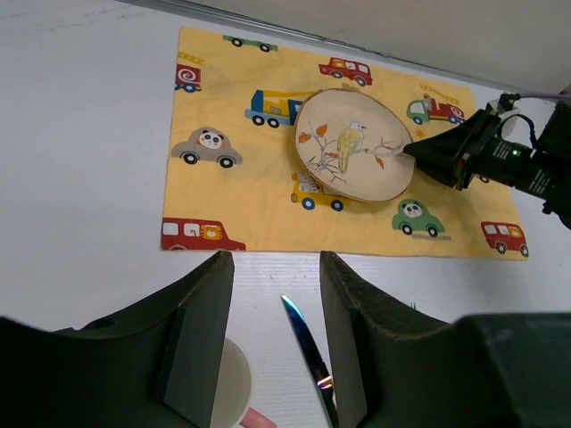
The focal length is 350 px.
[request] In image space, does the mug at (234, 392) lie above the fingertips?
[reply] No
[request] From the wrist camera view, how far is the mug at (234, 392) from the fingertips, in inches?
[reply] 7 inches
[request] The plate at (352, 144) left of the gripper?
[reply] No
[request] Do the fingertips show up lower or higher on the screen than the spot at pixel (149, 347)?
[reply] Higher
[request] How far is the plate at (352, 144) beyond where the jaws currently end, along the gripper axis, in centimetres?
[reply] 34 centimetres
